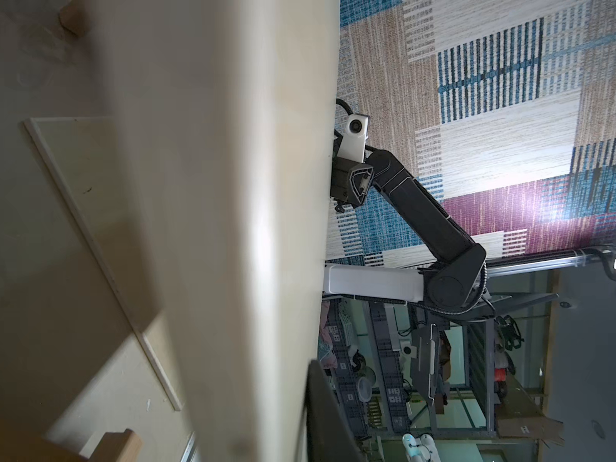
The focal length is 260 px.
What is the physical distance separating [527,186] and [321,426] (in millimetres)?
890

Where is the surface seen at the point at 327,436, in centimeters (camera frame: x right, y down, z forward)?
(0.4, 4.6, 6.3)

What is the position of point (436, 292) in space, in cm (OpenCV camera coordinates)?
(23.3, 10.4, 49.6)

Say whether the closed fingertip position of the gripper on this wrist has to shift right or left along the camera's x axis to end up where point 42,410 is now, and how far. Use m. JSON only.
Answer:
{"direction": "left", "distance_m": 0.169}

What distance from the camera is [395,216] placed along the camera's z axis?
0.803 meters

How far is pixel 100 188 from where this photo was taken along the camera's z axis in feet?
0.714

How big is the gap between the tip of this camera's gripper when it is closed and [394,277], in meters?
0.460

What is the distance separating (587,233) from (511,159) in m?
0.293

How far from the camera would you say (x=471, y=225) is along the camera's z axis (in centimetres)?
79.0

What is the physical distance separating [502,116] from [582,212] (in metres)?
0.333

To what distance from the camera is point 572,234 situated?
76.5 centimetres

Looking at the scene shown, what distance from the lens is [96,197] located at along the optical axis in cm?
21.4

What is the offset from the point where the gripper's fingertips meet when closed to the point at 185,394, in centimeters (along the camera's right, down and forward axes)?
(-1.8, -1.5, -4.2)

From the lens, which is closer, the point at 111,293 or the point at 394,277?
the point at 111,293

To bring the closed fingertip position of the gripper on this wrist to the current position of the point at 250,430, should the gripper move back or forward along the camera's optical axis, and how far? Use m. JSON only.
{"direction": "back", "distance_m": 0.042}

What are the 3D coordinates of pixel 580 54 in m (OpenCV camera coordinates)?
(0.589, -0.361, 0.603)

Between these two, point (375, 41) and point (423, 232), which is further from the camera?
point (375, 41)

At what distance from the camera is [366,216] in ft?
2.678

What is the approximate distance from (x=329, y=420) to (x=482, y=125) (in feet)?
2.654

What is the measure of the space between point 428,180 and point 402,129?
0.515 feet

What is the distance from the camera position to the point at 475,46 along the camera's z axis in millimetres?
619

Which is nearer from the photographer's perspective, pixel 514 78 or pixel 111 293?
pixel 111 293

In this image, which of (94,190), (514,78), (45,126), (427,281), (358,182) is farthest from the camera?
(514,78)

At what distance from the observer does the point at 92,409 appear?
19.1cm

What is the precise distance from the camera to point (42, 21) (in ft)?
0.631

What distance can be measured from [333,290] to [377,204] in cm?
35.4

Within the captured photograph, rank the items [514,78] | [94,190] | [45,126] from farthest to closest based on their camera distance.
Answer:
[514,78] > [94,190] > [45,126]
